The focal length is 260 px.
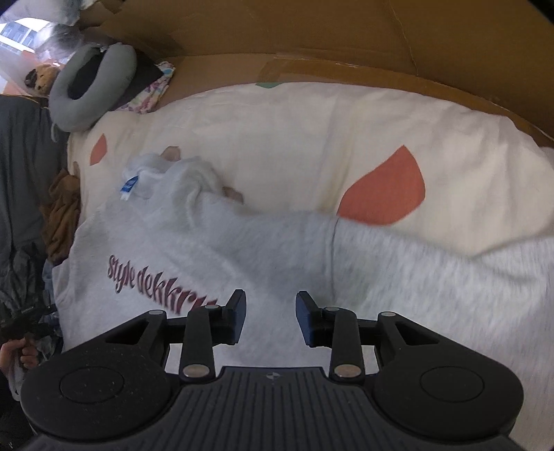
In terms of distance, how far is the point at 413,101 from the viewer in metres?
0.188

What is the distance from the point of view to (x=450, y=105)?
0.548 feet

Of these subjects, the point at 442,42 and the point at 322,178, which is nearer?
the point at 442,42

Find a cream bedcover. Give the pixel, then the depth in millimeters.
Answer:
(311,138), 235 millimeters

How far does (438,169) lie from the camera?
0.542ft

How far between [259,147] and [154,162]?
16.3 centimetres

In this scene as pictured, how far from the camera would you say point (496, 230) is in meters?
0.132

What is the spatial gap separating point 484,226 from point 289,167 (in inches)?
7.05

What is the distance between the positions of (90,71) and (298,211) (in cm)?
67.1

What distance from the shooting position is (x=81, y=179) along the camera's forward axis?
1.559ft

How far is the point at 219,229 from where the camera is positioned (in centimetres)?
26.3

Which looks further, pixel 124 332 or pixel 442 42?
pixel 442 42

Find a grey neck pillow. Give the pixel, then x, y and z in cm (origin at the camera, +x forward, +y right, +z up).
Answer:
[90, 93], at (41.3, -43.3, 32.7)

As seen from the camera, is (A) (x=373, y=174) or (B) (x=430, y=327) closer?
(B) (x=430, y=327)

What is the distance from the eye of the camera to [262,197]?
0.816ft

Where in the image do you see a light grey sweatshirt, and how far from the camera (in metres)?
(215, 250), 0.261 metres

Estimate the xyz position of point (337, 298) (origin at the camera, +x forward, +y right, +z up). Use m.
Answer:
(0.188, 0.046, -0.049)

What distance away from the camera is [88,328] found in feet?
1.284

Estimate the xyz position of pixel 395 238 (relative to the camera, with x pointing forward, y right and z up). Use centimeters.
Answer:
(17.6, 8.8, -0.3)

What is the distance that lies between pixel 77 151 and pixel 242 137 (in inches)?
19.95
